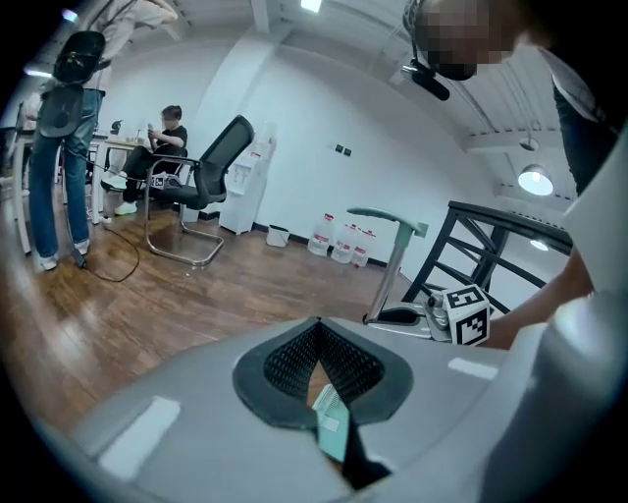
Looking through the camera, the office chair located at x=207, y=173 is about 28.1 in away.
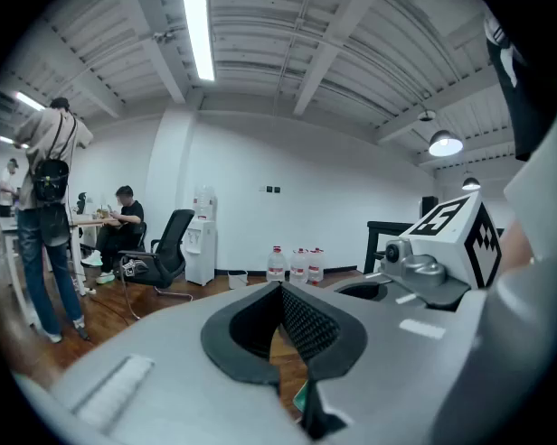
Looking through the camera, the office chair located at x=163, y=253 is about 31.7 in away.
